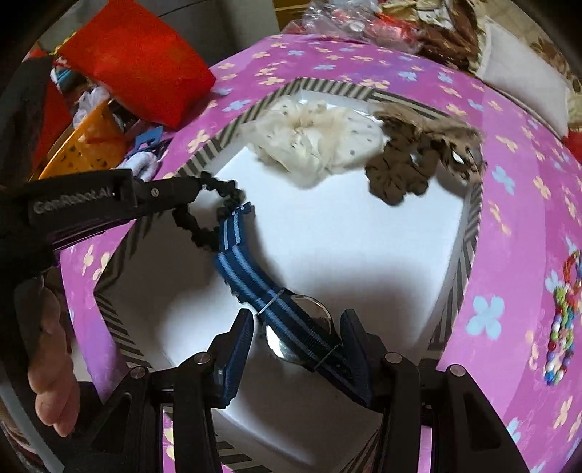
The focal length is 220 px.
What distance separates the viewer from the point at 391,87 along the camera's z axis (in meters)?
0.245

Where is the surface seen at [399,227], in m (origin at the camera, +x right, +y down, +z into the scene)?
(0.078, -0.023, 0.151)

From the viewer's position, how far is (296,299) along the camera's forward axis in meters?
0.132

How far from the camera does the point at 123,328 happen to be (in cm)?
13.0

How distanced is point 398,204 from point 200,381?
0.171m

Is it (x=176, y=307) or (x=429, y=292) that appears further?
(x=176, y=307)

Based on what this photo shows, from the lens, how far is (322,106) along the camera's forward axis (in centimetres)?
18.5

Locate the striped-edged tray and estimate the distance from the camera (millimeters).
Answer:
(327, 240), 156 millimeters

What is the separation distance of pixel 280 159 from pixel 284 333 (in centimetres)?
12.7

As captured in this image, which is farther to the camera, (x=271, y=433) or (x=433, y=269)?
(x=433, y=269)

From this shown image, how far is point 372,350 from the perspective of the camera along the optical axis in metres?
0.081

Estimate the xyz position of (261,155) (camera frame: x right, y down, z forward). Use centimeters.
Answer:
(-2.9, -9.2, 18.6)

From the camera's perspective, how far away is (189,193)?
0.127 m

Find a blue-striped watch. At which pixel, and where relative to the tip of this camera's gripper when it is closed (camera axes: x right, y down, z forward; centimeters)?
(291,320), offset (-0.2, -0.2, -0.9)

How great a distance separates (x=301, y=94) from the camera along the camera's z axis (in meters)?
0.234

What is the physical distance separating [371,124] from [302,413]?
23.4cm

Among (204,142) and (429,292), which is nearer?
(429,292)

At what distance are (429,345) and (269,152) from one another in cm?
17.6

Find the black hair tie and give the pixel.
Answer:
[204, 218]

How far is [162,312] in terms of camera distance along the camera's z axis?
0.154 m
